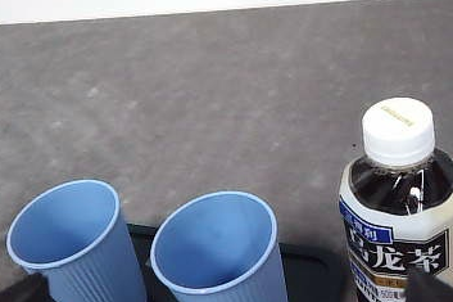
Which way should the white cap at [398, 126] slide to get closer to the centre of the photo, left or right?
Left.
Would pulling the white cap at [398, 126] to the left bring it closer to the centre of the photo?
Yes.
